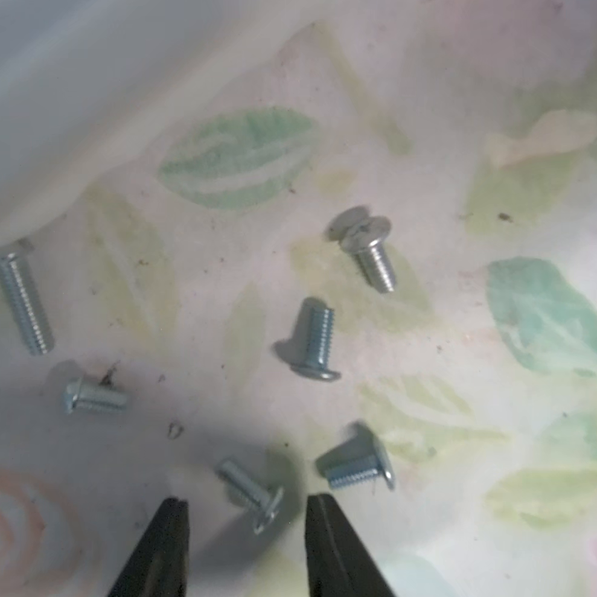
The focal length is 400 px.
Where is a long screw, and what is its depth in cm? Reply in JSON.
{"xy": [263, 498], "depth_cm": 10.2}
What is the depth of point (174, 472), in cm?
9.9
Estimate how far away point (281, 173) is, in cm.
9.3
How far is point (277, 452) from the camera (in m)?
0.10
